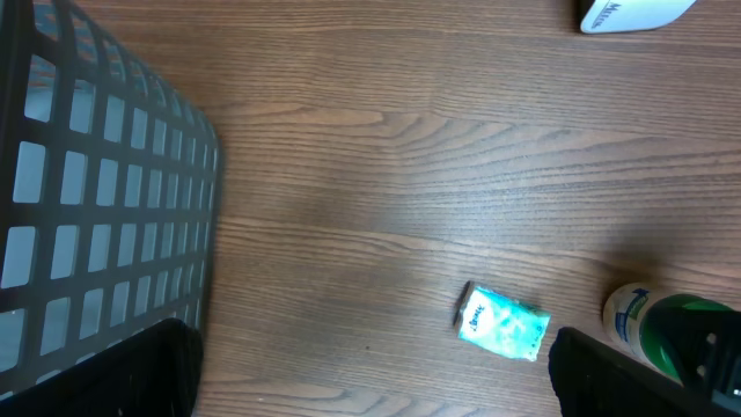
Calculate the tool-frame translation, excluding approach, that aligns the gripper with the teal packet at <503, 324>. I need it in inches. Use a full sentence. To center the teal packet at <503, 324> on the tool axis, the gripper moves 4.7 in to the right and 6.8 in down.
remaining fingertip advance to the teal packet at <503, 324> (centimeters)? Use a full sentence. The approach depth from the fingertips to the teal packet at <503, 324> is about 19.1 cm.
